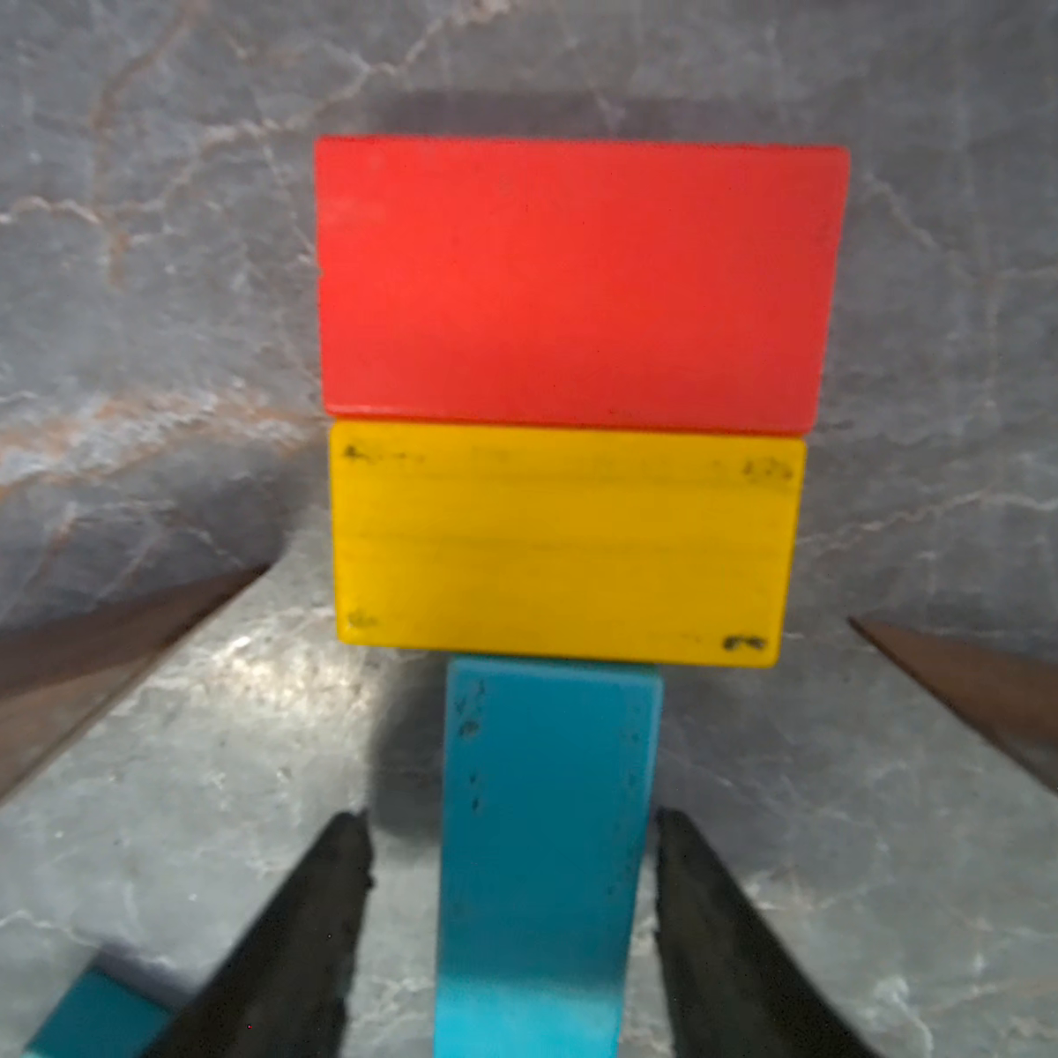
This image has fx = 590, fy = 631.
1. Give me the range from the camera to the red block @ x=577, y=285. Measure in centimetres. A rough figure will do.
7 centimetres
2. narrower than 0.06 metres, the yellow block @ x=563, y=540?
yes
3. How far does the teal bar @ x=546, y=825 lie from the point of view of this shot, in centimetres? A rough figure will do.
8 centimetres
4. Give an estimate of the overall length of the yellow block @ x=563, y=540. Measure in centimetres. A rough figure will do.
6 centimetres
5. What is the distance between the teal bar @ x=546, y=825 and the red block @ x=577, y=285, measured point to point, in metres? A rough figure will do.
0.07 metres
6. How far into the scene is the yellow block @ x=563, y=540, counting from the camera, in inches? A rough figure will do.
3 inches
